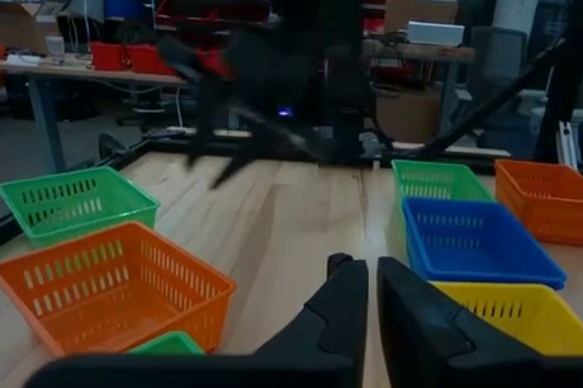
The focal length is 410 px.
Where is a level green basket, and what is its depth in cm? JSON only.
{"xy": [174, 344], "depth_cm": 25.2}
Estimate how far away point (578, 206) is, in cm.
49.9
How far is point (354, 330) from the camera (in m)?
0.07
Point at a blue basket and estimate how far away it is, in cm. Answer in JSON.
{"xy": [469, 242], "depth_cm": 48.0}
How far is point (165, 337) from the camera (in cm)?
24.9
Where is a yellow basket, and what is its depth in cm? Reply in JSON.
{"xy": [522, 310], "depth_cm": 31.7}
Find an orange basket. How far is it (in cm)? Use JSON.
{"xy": [112, 288], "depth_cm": 37.1}
